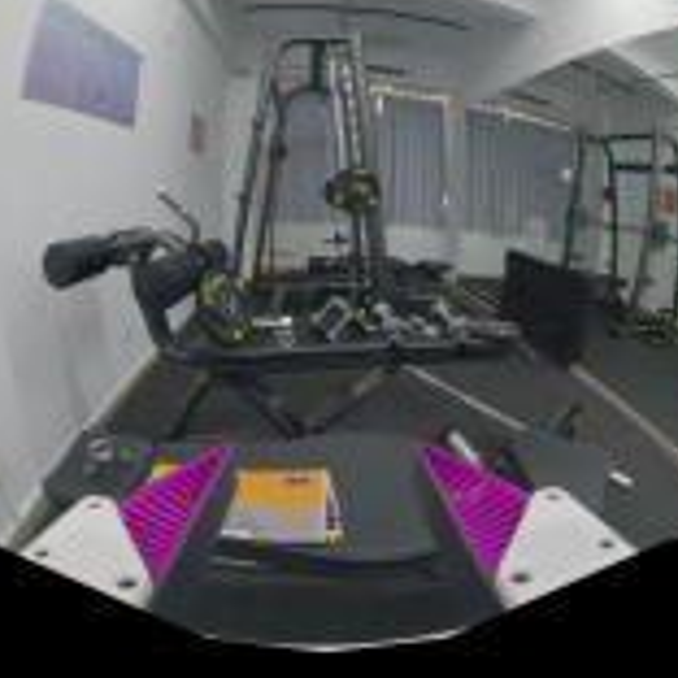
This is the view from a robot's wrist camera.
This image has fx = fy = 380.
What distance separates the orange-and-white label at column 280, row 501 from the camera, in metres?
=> about 0.667 metres
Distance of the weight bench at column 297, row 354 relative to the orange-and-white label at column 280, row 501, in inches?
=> about 23.1 inches
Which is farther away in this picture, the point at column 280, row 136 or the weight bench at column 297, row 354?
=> the point at column 280, row 136
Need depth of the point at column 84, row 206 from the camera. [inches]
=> about 52.3 inches
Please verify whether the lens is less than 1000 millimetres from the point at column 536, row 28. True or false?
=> false
